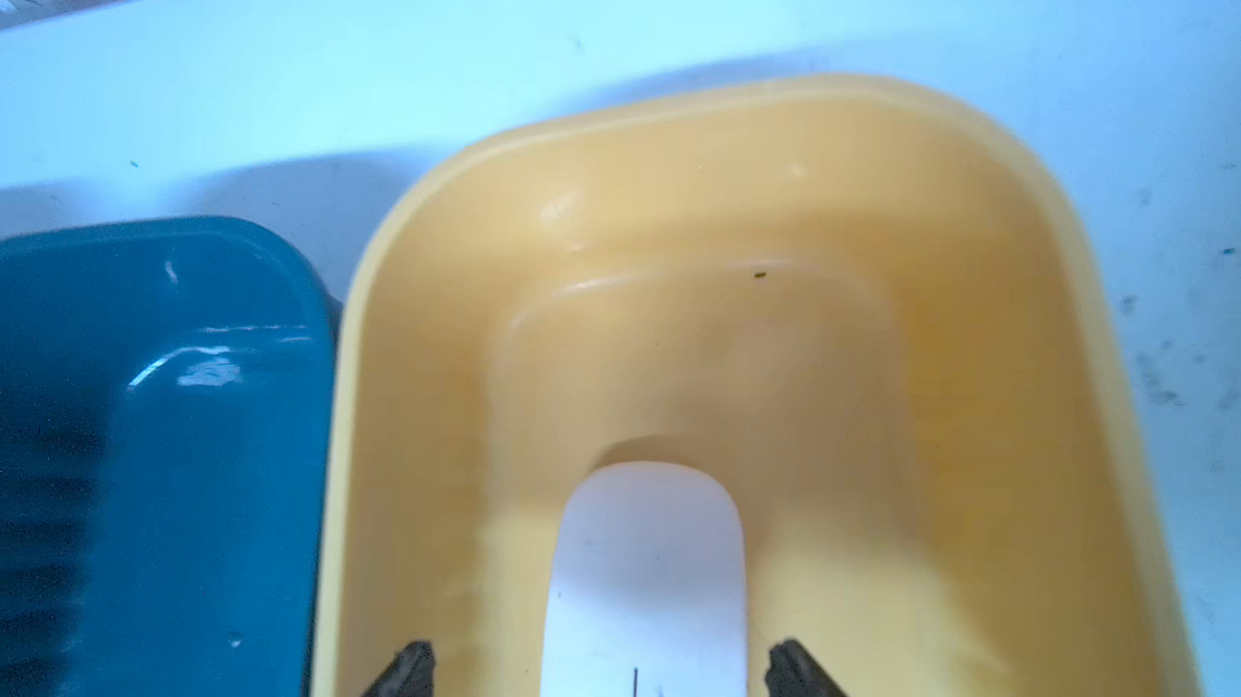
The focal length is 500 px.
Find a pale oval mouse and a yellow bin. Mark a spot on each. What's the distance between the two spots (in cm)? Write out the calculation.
Pale oval mouse: at (646, 598), depth: about 13.4 cm
Yellow bin: at (742, 137), depth: about 12.6 cm
Gap across the image: about 11.5 cm
Depth gap = 13.4 - 12.6 = 0.8 cm
Total distance = sqrt(gap across the image^2 + depth gap^2) = sqrt(11.5^2 + 0.8^2) = 11.5 cm
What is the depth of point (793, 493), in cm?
15.8
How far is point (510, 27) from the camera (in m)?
0.22
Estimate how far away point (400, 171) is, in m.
0.21
